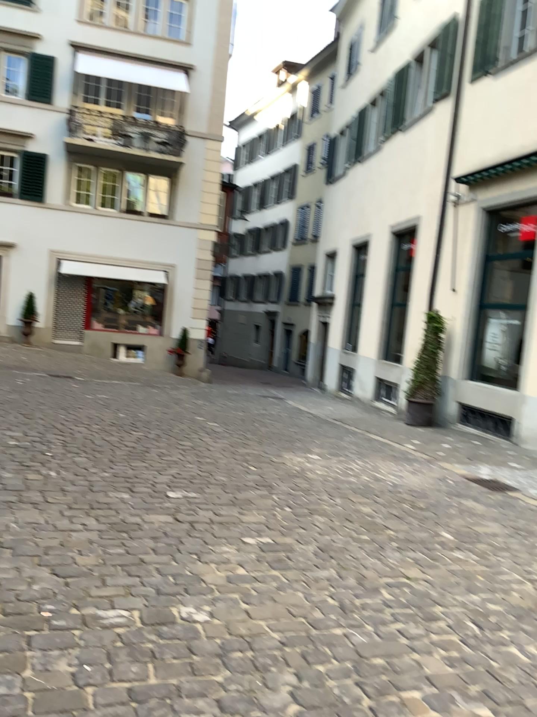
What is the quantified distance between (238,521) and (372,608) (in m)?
1.30

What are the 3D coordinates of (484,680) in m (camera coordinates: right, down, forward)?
(0.87, 1.33, 2.40)

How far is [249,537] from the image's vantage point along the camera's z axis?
145 inches

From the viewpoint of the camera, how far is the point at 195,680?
2160mm

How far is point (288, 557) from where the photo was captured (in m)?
3.44

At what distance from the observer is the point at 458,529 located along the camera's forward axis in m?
4.44

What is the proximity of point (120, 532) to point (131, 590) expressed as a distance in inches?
31.1

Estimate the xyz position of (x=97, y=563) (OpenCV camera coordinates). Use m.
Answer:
(-0.86, 1.07, 3.02)

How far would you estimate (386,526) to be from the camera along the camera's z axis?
14.1 ft

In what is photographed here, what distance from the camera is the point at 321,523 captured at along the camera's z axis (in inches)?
164

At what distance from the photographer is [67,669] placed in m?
2.12

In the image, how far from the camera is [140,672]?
216 cm

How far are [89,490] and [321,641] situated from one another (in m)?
2.29

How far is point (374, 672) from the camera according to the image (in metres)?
2.36

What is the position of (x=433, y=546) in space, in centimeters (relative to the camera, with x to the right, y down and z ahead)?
(111, 130, 398)
